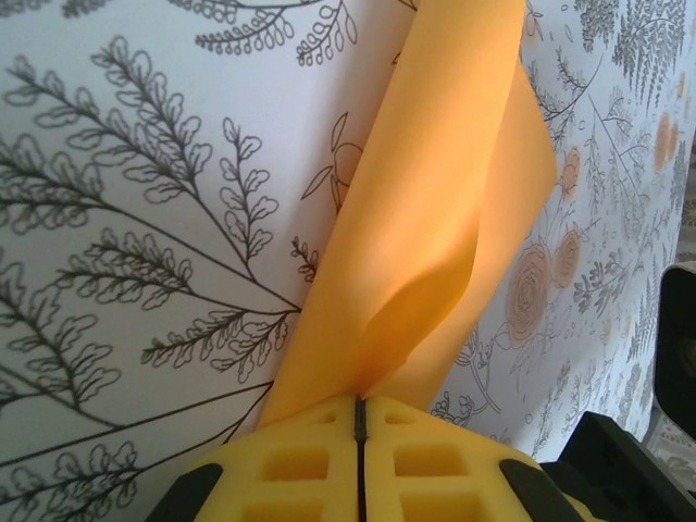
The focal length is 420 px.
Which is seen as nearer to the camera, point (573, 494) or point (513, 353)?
point (573, 494)

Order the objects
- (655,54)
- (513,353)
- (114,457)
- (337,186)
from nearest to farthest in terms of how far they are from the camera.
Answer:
1. (114,457)
2. (337,186)
3. (513,353)
4. (655,54)

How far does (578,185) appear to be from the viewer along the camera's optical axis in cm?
18.4

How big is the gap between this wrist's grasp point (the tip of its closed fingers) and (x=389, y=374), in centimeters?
1.2

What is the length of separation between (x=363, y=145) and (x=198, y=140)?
0.036m

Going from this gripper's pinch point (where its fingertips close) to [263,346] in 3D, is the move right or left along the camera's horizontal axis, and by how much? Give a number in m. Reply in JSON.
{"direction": "left", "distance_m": 0.018}

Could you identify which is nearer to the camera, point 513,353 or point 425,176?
point 425,176

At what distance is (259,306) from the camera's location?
7.6 centimetres

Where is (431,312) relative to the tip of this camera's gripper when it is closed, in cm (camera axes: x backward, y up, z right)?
(-1.0, 2.2, 1.8)

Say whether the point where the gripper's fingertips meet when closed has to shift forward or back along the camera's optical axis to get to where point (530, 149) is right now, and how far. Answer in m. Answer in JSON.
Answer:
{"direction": "forward", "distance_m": 0.034}

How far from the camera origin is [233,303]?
0.072 metres

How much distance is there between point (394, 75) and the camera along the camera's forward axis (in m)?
0.086

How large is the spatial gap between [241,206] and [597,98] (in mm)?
183

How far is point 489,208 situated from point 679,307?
5.0 cm

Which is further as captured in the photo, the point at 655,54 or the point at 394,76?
the point at 655,54

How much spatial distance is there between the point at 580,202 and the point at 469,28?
0.131 m

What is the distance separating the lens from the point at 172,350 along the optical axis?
6.6 cm

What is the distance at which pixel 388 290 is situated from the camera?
9.3 cm

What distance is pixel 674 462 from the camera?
529 millimetres

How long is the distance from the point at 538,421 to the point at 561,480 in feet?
0.309

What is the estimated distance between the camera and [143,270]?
0.061m

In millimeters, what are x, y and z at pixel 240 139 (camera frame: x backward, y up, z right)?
(-69, 20, -18)

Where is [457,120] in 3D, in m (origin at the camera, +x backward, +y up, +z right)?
(-0.092, 0.031, 0.023)

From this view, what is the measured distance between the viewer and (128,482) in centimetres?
6.4

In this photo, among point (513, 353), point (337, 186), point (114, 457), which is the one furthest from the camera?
point (513, 353)

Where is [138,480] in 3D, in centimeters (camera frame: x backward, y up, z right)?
(-6.5, -3.4, -3.3)

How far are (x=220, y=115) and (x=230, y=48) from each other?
1.0 centimetres
